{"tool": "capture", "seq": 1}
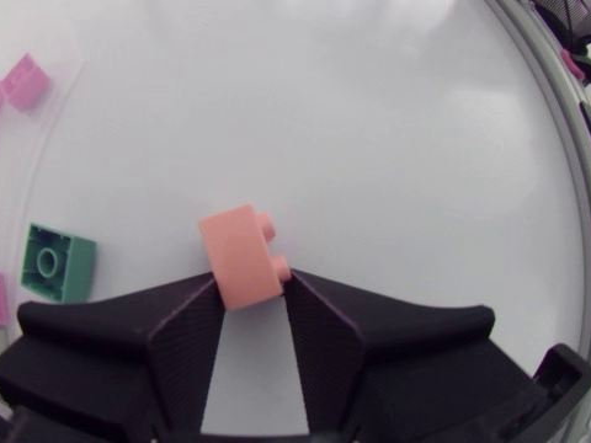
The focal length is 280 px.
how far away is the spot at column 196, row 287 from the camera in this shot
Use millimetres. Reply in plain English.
Estimated at 73 mm.
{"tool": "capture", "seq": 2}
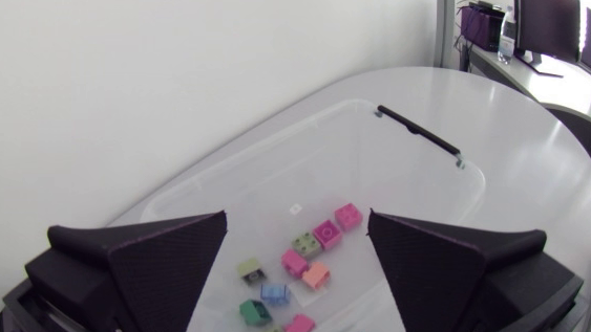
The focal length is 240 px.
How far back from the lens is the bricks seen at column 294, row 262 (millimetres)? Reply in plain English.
290 mm from the camera.
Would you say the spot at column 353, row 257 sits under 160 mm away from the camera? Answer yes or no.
No
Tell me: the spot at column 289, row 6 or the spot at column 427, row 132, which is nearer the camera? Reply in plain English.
Looks like the spot at column 427, row 132.
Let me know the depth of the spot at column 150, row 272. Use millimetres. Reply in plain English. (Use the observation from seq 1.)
It's roughly 110 mm from the lens.
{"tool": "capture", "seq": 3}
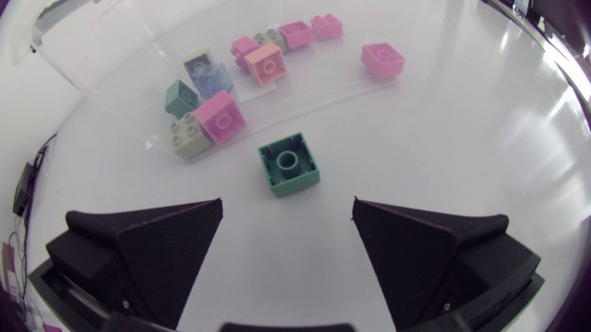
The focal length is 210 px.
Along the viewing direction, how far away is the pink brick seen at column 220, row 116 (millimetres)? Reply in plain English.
Estimated at 153 mm.
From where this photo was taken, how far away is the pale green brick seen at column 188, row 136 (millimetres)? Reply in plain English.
Estimated at 157 mm.
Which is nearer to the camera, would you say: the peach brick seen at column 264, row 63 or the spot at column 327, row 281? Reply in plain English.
It's the spot at column 327, row 281.
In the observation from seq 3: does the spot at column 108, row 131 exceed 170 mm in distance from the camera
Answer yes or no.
Yes
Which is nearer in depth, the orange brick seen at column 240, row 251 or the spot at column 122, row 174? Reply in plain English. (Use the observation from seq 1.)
The orange brick seen at column 240, row 251, it seems.
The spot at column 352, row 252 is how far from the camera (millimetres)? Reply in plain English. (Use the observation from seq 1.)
That's 123 mm.
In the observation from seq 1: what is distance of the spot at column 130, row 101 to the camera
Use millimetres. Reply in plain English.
The camera is 124 mm from the spot at column 130, row 101.
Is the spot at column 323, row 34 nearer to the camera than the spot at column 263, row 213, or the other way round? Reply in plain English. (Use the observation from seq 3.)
The spot at column 263, row 213 is nearer the lens.
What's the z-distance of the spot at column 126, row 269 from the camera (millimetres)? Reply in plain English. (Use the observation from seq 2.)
43 mm or so.
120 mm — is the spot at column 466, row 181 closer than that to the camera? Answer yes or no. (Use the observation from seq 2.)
No
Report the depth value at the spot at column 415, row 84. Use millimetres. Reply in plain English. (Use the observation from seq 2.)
It's roughly 627 mm from the lens.
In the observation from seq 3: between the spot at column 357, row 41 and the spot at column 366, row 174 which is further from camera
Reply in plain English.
My answer is the spot at column 357, row 41.
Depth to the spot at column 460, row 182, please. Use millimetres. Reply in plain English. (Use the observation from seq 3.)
116 mm or so.
